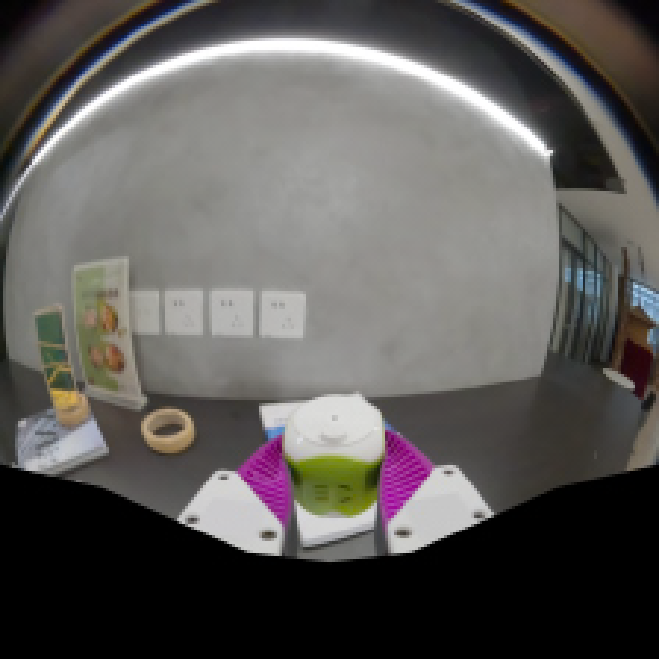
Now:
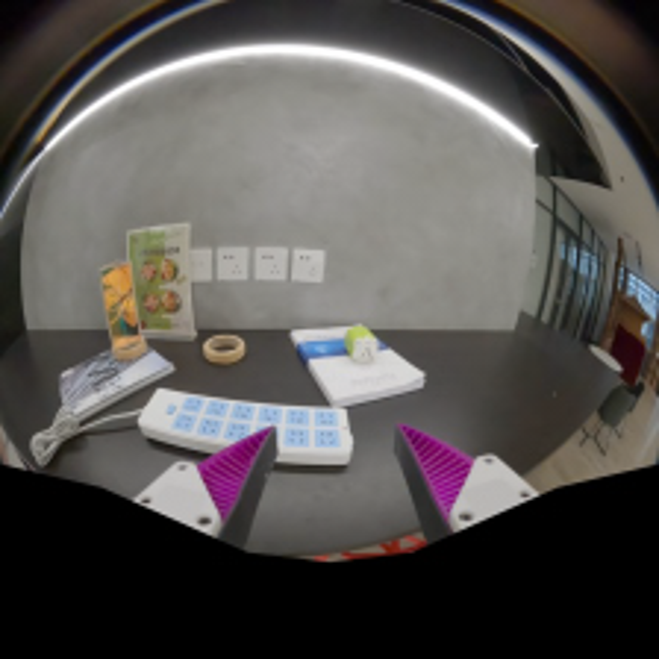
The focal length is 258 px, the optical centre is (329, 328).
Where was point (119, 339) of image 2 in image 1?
[59, 399]
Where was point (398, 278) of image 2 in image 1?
[408, 327]
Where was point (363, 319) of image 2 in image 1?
[360, 385]
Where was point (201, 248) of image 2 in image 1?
[146, 291]
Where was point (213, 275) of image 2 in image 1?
[160, 326]
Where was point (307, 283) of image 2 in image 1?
[283, 340]
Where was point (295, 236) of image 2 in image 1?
[266, 276]
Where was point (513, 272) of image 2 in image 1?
[540, 306]
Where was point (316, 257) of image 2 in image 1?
[293, 303]
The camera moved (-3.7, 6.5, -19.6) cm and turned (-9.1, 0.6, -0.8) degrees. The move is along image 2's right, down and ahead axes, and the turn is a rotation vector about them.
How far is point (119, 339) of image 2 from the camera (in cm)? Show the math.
Same point in image 1: (59, 399)
Lens distortion: too large to triangulate
Depth ≈ 44.7 cm
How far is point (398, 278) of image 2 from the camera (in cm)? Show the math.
Same point in image 1: (408, 327)
Lens distortion: small
Without the rotation = (408, 327) rotated by (9.1, -0.6, 0.8) degrees = (406, 287)
Parallax in y = 287 - 278 = 9 px, too small to triangulate
Depth ≈ 75.4 cm
